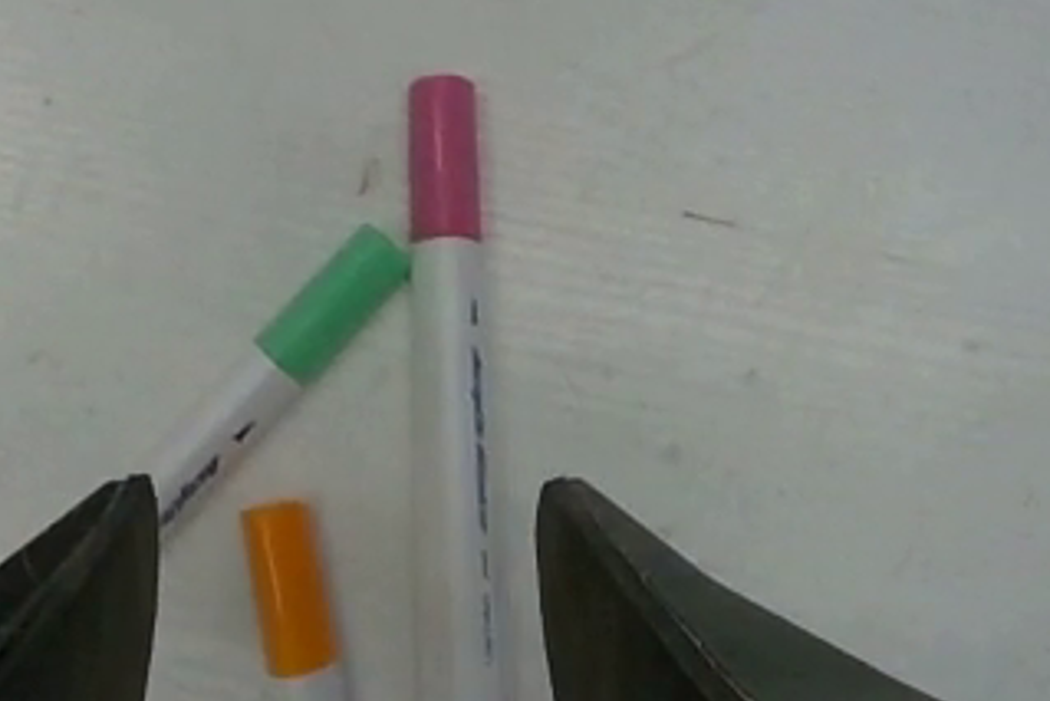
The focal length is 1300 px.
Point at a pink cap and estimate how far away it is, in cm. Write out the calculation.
Position in the image: (442, 103)
Endpoints: (446, 77), (446, 235)
Size in pixels = 235 - 77 = 158 px
True size: about 2.9 cm
Distance = focal length * true size / size in pixels = 1300 * 2.9 / 158 = 23.9 cm
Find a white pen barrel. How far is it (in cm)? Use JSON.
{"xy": [449, 468], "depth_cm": 23.5}
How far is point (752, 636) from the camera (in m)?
0.10
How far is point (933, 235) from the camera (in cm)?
23.7
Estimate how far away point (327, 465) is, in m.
0.24
